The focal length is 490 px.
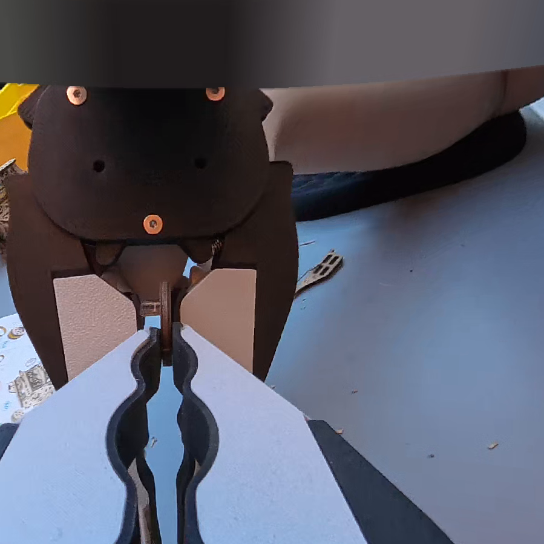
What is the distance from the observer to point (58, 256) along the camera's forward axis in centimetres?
14.6

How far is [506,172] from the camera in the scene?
387 millimetres

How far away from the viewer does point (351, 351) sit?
28.8 centimetres

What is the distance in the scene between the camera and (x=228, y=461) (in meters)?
0.082

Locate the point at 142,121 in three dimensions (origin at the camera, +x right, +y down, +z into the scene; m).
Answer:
(-0.041, -0.043, 0.151)

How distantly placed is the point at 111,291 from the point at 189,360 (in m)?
0.049

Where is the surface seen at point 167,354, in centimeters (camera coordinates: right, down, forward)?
(-3.3, 2.5, 14.4)

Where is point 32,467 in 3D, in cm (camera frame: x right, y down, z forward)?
(-4.2, 3.3, 7.3)

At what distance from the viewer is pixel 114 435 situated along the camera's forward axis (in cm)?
8.4

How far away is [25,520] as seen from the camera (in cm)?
6.3

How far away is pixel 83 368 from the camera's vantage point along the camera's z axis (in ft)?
0.479

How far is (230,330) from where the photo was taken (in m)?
0.159

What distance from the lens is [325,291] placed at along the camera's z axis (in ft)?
1.104
